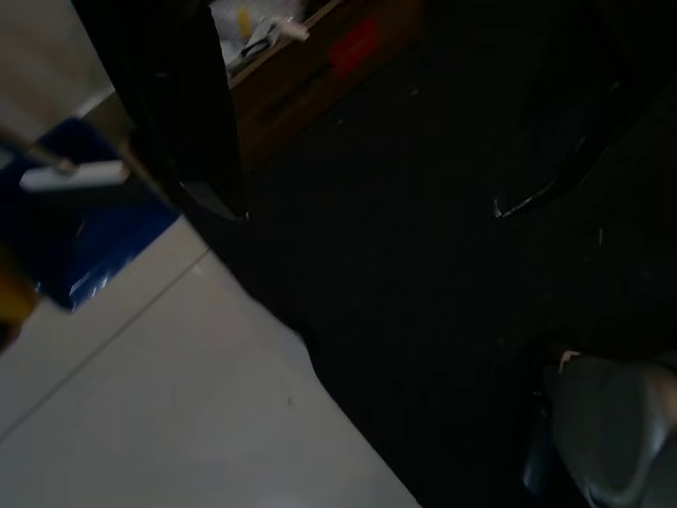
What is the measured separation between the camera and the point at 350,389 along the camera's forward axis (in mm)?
631

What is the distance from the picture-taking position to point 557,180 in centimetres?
8.3

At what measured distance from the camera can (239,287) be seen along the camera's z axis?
0.68m

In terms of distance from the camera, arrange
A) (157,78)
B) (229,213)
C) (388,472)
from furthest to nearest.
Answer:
(388,472), (229,213), (157,78)

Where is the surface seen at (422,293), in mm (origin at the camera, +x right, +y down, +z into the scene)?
(132, 51, 665)

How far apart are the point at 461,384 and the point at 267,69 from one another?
0.57 metres

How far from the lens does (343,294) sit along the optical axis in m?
0.68

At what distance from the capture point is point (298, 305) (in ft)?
2.26

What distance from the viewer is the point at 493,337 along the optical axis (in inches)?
24.69

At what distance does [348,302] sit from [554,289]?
31.7 centimetres

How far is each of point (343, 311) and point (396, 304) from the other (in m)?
0.09

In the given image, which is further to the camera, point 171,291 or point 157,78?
point 171,291

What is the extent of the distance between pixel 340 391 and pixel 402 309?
0.16 m

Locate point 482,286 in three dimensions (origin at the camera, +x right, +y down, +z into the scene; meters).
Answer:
(0.225, 0.039, 0.655)

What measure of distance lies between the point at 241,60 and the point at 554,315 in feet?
2.07

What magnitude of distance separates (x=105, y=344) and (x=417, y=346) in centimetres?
52.7

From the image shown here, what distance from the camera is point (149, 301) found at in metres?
0.73

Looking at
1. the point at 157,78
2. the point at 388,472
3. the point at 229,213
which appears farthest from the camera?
the point at 388,472

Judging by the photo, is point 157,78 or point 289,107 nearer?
point 157,78

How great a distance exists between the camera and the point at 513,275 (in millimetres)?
653

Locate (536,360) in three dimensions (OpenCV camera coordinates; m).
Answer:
(0.284, 0.142, 0.598)

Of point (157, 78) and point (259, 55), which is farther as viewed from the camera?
point (259, 55)

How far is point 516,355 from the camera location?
0.61 metres
